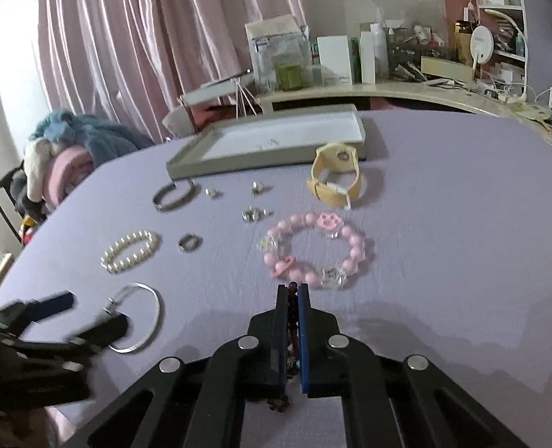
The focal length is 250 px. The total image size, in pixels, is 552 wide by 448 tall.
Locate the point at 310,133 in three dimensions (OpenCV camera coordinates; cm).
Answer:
(5.7, -15.1, 40.4)

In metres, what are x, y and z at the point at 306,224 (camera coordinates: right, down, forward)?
(0.028, 0.000, 0.229)

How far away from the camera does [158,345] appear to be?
0.16 metres

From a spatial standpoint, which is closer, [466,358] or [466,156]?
[466,358]

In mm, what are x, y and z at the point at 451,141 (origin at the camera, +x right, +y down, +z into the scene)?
(271, -132, 312)

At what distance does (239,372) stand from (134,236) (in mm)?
274

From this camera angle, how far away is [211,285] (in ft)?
0.66

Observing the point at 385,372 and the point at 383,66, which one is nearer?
the point at 385,372

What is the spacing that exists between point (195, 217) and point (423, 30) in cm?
119.5

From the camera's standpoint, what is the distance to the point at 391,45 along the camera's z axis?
774 millimetres

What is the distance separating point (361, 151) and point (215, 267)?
0.22 meters

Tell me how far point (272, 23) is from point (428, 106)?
65.4 cm

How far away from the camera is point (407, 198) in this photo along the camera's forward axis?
0.23 meters

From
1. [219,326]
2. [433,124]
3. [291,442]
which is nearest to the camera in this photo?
[291,442]

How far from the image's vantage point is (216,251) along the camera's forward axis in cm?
23.1

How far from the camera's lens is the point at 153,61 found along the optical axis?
0.92 meters

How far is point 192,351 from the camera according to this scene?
15.7 cm

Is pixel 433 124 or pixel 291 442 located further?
pixel 433 124

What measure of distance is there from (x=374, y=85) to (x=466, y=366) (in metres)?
0.87

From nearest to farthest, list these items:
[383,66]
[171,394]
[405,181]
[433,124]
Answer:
[171,394] → [405,181] → [433,124] → [383,66]

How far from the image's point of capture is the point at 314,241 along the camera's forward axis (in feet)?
0.70

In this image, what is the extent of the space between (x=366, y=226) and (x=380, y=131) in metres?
0.24

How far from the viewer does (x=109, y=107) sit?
1120mm
